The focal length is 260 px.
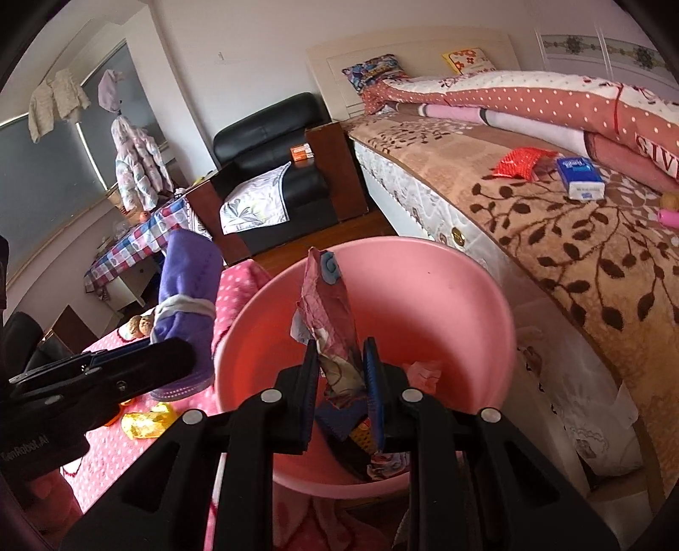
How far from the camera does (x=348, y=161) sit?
122.1 centimetres

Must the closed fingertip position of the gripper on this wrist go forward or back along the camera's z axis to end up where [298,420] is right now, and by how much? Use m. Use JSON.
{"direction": "back", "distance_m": 0.057}

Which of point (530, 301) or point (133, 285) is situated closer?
point (530, 301)

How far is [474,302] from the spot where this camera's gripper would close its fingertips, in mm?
126

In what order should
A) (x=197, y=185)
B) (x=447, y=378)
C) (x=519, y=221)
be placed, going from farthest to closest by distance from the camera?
(x=197, y=185), (x=447, y=378), (x=519, y=221)

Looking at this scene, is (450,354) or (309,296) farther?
(450,354)

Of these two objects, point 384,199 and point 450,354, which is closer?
point 450,354

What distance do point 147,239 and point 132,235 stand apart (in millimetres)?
143

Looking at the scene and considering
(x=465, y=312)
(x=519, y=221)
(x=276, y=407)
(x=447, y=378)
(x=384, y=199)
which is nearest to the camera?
(x=276, y=407)

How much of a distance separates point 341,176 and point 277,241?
0.498 meters

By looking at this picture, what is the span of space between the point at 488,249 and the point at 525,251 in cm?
9.9

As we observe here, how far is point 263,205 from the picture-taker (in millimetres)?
1256

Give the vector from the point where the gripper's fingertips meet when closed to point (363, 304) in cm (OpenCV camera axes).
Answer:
(2.4, -0.9, 16.0)

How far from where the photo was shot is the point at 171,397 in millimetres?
92

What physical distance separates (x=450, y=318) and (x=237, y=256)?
1441mm

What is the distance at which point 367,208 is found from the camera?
139.5 centimetres

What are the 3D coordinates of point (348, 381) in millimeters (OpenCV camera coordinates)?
(3, 43, 105)

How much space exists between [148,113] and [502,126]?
2.276m

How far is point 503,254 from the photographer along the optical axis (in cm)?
28.4

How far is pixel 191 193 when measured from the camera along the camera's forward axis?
1200mm

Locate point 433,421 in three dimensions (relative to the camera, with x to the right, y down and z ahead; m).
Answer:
(0.027, 0.042, 0.065)

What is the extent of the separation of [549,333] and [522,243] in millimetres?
108

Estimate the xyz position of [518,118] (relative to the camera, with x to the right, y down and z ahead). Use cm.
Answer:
(37.7, -34.1, 37.7)

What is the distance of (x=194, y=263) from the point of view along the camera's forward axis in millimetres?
127

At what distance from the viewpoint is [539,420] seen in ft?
0.836

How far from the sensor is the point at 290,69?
1.415 m

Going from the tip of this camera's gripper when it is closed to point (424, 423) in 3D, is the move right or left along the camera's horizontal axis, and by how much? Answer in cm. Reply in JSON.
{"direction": "right", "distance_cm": 2.3}
